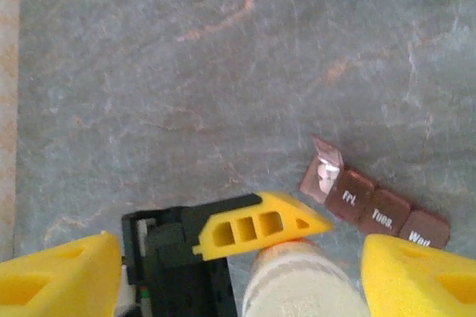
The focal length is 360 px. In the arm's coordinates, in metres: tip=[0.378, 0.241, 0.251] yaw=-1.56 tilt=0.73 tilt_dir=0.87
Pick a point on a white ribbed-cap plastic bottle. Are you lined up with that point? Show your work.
White ribbed-cap plastic bottle: pixel (302, 298)
Where the gripper would land if lowered straight down: (405, 158)
Gap right in the picture ≈ 0.006 m (measured parallel to the ground, though from here the point appears left of the landing spot)
Gap up in the picture ≈ -0.021 m
Picture right, in the arm's axes = (cos(yaw), sin(yaw)) = (cos(-1.56), sin(-1.56)) = (0.011, -1.000)
Picture up, in the arm's axes = (-sin(yaw), cos(yaw)) = (1.000, 0.011)
Move = gap right × picture right + gap up × picture up = 0.006 × (0.011, -1.000) + (-0.021) × (1.000, 0.011) = (-0.021, -0.006) m
Target = tip + move = (0.378, 0.241) + (-0.021, -0.006) = (0.357, 0.235) m
Distance to move = √((-0.021)² + (-0.006)²) = 0.022 m
Lined up (within 0.02 m)? 0.022 ≥ 0.02, so no
